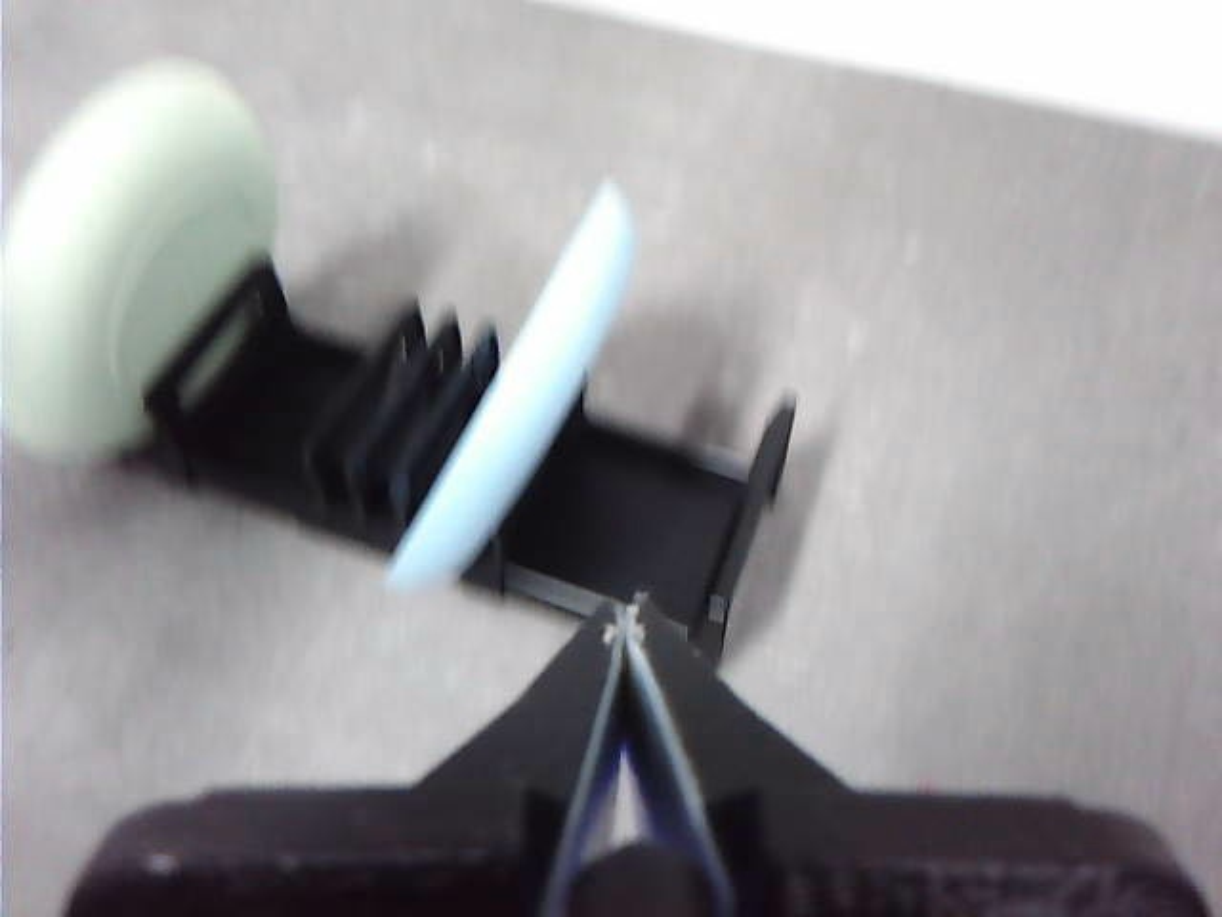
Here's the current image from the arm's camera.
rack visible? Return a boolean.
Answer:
True
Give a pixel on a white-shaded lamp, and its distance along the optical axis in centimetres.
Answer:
Can't see any white-shaded lamp
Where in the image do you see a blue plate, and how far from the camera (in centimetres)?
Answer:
<518, 409>, 30 cm
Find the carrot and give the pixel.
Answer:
No carrot in this image
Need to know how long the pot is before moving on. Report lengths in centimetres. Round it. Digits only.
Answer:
Not in view
